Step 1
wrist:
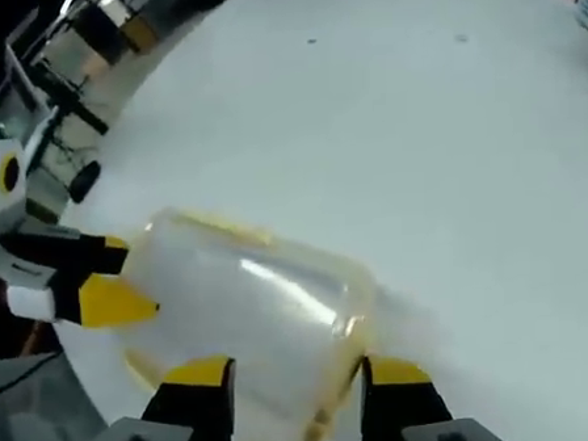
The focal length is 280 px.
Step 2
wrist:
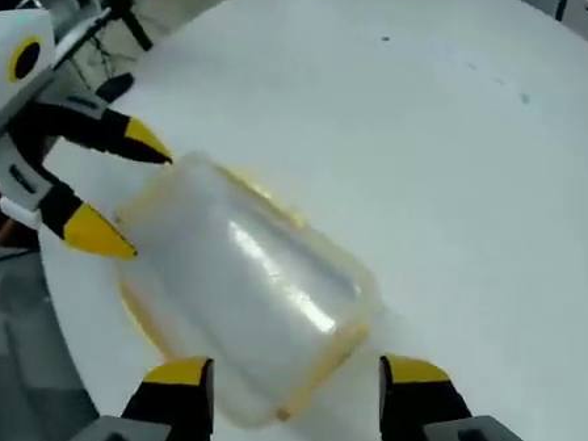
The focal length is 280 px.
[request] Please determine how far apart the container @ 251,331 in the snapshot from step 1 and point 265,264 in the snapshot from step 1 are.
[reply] 5.5 cm
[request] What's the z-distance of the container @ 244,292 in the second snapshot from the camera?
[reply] 21.5 cm
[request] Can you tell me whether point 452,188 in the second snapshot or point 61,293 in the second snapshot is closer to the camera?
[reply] Point 452,188 in the second snapshot
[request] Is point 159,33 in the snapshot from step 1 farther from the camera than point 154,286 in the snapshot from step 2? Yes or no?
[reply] Yes
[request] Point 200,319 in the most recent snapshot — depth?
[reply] 21.2 cm
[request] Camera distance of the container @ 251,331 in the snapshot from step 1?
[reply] 20.2 cm
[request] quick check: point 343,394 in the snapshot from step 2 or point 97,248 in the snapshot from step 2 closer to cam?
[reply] Point 97,248 in the snapshot from step 2
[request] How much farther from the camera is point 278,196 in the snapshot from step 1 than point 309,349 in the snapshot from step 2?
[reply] 6.2 cm
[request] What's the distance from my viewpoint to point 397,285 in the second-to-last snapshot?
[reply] 17.7 cm
